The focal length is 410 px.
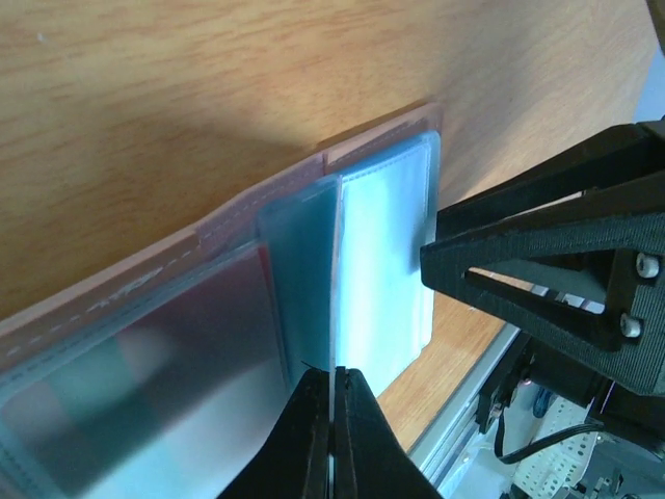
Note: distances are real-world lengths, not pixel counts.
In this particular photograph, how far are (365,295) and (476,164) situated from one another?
0.10 meters

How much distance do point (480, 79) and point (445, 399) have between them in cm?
21.5

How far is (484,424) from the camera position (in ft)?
1.21

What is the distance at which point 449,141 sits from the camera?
16.0 cm

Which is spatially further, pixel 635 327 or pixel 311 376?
pixel 635 327

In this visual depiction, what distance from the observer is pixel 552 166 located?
5.64 inches

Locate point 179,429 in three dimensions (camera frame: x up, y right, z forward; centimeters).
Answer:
(-4.5, -3.7, 9.9)

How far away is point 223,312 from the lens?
98 mm

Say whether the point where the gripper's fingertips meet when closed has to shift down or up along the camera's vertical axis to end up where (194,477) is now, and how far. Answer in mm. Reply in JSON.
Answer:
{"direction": "down", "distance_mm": 28}

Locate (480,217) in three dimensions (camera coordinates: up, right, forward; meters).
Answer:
(0.011, 0.057, 0.154)

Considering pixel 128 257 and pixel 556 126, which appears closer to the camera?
pixel 128 257

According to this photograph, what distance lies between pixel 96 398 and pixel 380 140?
10.0cm

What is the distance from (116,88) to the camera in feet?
0.22

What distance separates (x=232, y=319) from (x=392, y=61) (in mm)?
85

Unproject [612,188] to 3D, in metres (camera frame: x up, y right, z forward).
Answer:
(0.016, 0.079, 0.113)

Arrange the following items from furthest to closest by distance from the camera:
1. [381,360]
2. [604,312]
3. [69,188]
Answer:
1. [381,360]
2. [604,312]
3. [69,188]

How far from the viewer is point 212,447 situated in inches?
4.33

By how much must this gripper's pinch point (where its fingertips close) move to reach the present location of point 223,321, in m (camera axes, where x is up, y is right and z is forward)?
(0.015, -0.026, 0.004)

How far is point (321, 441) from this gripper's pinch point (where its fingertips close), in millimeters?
28

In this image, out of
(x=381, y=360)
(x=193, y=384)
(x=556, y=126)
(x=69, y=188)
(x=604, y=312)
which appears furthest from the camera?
(x=556, y=126)

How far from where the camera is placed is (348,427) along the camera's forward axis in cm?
6.6

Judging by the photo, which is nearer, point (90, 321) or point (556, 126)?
point (90, 321)

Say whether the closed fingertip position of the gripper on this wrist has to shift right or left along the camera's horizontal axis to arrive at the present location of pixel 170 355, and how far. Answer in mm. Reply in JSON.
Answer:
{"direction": "left", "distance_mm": 36}

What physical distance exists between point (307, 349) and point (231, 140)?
62 mm

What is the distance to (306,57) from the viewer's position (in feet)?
0.31

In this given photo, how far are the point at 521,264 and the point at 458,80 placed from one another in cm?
7.4

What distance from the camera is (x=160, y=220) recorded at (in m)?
0.08
